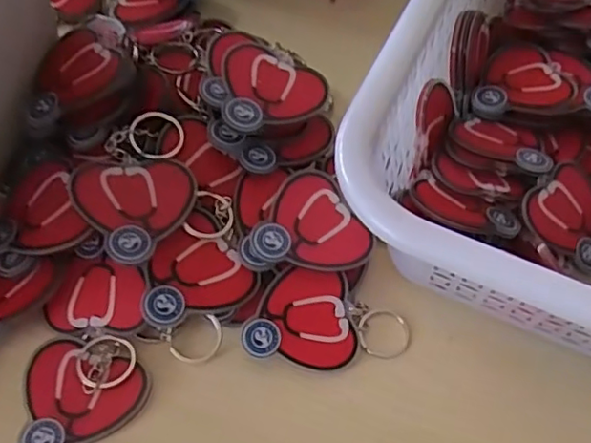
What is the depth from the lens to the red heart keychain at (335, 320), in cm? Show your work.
Edge pixels: (258, 306), (411, 342)
Physical size across the view ≈ 7.2 cm
Size in pixels = √((411 − 258)² + (342 − 306)²) = 157 px
Focal length ≈ 600 px
Depth = focal length × physical size ÷ size in pixels = 600 × 7.2 ÷ 157 = 27.5 cm
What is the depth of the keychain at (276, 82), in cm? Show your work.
Edge pixels: (227, 87), (329, 87)
Physical size across the view ≈ 4.9 cm
Size in pixels = 329 − 227 = 102 px
Depth = focal length × physical size ÷ size in pixels = 600 × 4.9 ÷ 102 = 28.8 cm
